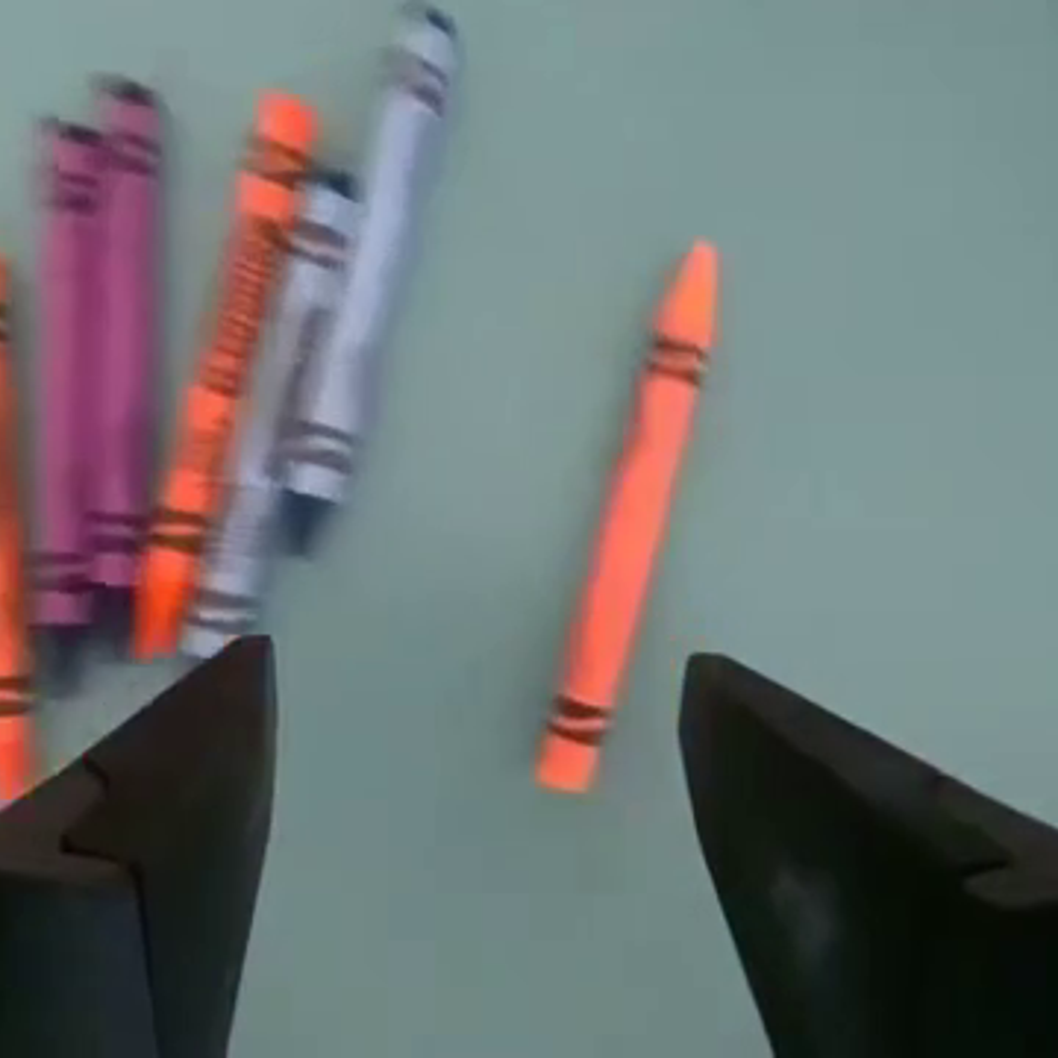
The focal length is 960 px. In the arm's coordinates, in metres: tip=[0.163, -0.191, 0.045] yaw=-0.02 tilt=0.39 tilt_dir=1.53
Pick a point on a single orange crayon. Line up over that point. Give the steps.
Single orange crayon: pixel (627, 530)
Where the gripper would land: (474, 661)
Offset right in the picture: about 0.022 m
Offset up in the picture: about 0.019 m
Picture right, in the arm's axes = (cos(yaw), sin(yaw)) = (cos(-0.02), sin(-0.02)) = (1.000, -0.020)
Picture up, in the arm's axes = (-sin(yaw), cos(yaw)) = (0.020, 1.000)
Move = offset right * picture right + offset up * picture up = 0.022 * (1.000, -0.020) + 0.019 * (0.020, 1.000) = (0.022, 0.019) m
Goal = tip + move = (0.163, -0.191) + (0.022, 0.019) = (0.185, -0.172) m
Length of the move = sqrt(0.022^2 + 0.019^2) = 0.029 m
Lined up already (within 0.02 m)? 0.029 >= 0.02, so no
